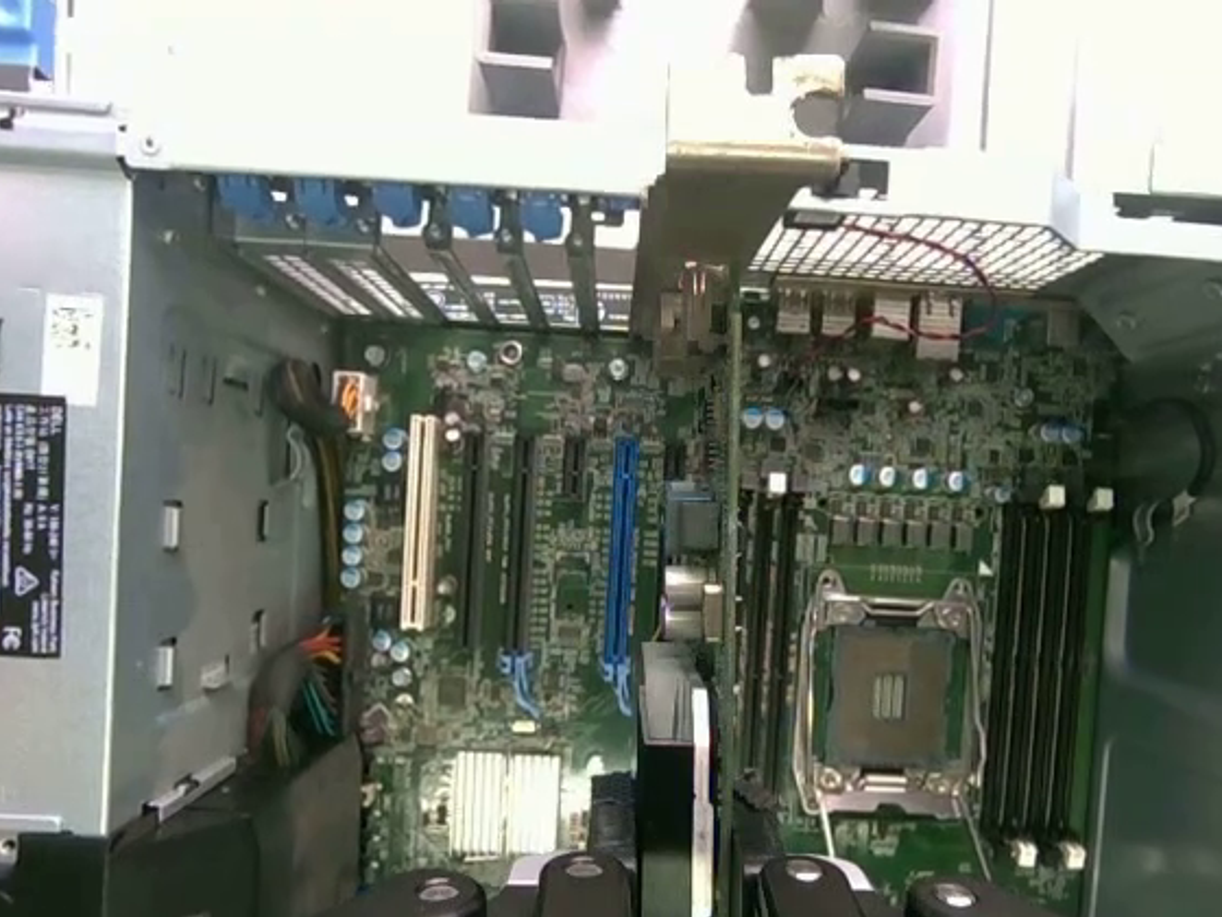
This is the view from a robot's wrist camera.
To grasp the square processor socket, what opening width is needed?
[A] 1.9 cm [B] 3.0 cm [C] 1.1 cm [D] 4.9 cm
D

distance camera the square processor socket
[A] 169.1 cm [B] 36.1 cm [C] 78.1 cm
B

